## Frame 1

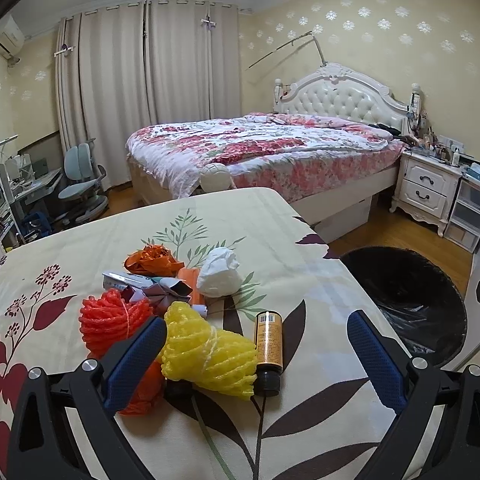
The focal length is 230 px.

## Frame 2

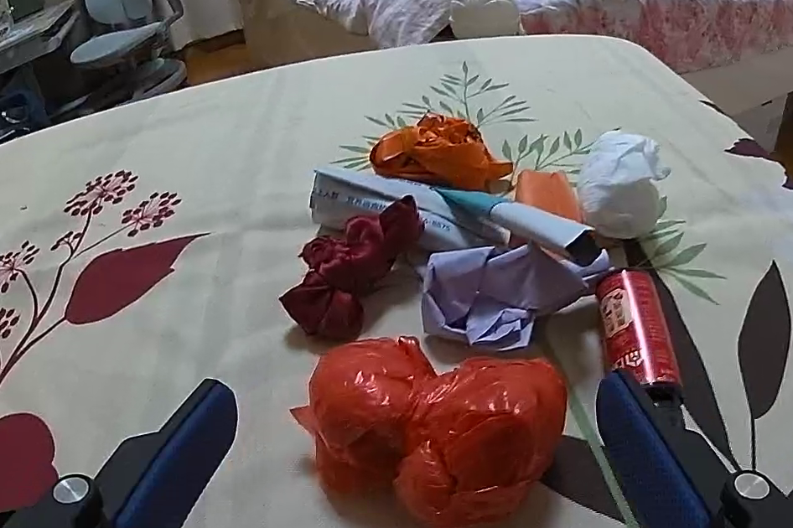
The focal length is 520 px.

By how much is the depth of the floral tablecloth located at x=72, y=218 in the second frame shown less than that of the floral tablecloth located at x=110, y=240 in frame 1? 6 centimetres
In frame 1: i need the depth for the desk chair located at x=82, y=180 roughly 186 centimetres
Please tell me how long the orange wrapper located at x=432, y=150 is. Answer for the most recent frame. roughly 7 centimetres
